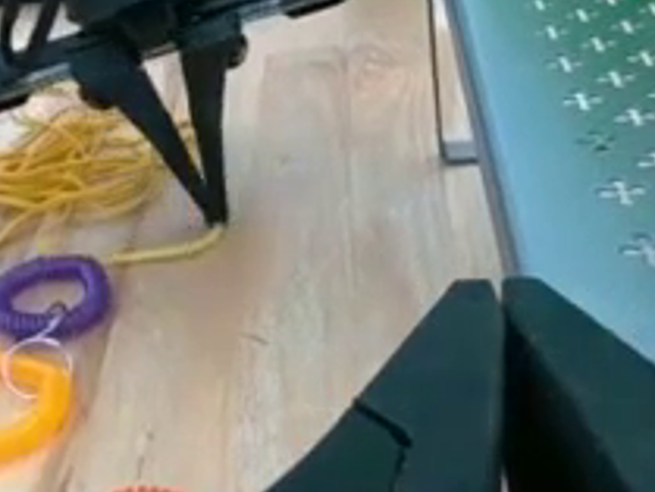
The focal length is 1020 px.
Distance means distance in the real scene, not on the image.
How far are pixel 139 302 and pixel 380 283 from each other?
0.096 m

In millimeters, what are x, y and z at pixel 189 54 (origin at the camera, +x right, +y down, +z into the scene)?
(-57, -80, 422)

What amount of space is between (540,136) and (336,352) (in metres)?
0.208

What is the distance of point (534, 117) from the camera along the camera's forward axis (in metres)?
0.180

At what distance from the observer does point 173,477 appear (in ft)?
1.092

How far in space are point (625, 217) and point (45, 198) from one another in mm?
373

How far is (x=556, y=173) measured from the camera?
163 mm

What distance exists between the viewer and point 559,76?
7.51 inches

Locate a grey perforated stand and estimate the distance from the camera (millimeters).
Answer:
(640, 173), 159 millimeters

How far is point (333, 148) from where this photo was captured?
491 millimetres

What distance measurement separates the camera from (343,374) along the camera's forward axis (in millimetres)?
362

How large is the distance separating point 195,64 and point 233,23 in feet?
0.076

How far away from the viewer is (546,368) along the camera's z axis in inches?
3.26

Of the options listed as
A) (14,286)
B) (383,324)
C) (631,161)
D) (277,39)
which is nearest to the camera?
(631,161)

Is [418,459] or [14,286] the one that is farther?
[14,286]

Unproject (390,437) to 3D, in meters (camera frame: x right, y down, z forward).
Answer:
(0.004, 0.013, 0.071)

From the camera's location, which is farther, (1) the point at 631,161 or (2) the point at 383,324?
(2) the point at 383,324

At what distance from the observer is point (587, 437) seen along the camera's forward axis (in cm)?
7.2
